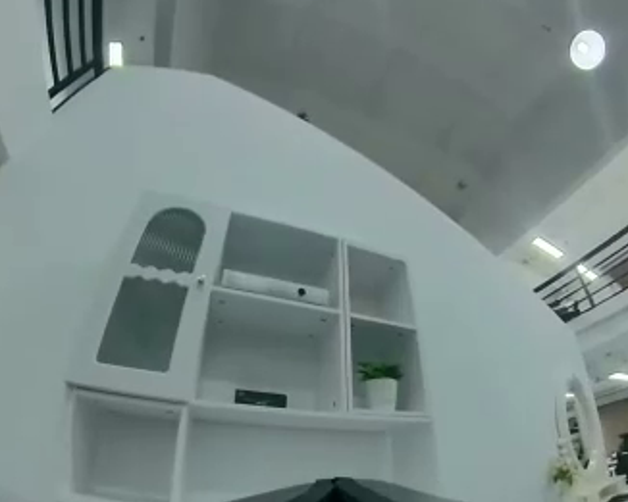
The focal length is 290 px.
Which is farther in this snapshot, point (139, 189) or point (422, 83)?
point (422, 83)

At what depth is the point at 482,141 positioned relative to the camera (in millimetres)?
3677

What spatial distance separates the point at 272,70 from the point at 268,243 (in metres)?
3.289

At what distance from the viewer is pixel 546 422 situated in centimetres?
117.8

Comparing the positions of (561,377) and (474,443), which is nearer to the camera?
(474,443)

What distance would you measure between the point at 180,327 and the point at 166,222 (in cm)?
36.8

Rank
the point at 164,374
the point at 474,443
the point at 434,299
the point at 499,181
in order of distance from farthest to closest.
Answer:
1. the point at 499,181
2. the point at 434,299
3. the point at 474,443
4. the point at 164,374

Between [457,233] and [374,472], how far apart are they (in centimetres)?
176.2

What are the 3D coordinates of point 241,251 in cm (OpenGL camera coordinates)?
(-27.2, 0.5, -110.3)

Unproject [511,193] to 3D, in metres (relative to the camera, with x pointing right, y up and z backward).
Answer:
(2.957, 1.019, -4.024)

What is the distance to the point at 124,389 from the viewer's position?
52.5cm

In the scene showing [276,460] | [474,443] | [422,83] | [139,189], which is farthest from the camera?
[422,83]

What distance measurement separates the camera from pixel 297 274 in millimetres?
1152

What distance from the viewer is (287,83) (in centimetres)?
359.7

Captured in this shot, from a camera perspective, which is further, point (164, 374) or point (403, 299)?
point (403, 299)

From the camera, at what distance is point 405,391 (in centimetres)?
83.9

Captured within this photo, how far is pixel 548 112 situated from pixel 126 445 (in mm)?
4962

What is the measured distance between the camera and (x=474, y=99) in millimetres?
3346

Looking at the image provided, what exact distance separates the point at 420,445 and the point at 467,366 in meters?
0.655

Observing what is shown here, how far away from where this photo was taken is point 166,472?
595 millimetres

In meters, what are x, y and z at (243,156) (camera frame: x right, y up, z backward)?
(-0.392, 0.540, -1.665)

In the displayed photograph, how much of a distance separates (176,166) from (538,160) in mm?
4461

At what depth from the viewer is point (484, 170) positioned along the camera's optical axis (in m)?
3.929
